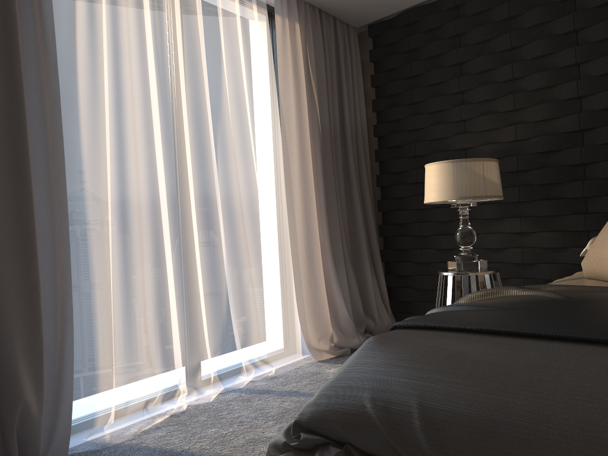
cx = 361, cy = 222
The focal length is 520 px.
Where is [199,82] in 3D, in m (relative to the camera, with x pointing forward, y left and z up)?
(2.87, 0.89, 0.77)

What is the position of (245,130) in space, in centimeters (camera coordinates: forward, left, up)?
(316, 70, 56)

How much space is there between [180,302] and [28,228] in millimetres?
935

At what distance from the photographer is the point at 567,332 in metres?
1.28

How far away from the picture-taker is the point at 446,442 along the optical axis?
1.19 metres

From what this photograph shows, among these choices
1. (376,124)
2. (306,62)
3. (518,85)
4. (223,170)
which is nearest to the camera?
(223,170)

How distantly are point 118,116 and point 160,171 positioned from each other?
0.32 metres

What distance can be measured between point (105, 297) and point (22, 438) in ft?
2.17

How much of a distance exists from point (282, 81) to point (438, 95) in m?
1.13

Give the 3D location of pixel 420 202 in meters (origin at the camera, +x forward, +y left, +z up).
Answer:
(3.88, -0.44, 0.15)

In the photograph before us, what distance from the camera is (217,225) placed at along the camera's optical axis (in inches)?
114

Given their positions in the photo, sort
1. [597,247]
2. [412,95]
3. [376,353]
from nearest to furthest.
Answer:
[376,353] → [597,247] → [412,95]

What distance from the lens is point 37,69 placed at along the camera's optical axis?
211cm

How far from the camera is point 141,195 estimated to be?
257 centimetres

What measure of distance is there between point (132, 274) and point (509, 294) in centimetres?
174

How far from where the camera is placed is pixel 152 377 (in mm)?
2574

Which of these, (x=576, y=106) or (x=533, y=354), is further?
(x=576, y=106)

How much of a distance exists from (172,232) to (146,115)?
609mm

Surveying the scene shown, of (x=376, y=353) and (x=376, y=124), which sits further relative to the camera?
(x=376, y=124)

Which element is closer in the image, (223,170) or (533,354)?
(533,354)

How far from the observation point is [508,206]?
3.43 meters

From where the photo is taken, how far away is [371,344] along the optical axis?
5.07 feet

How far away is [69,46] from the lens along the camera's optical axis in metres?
2.29
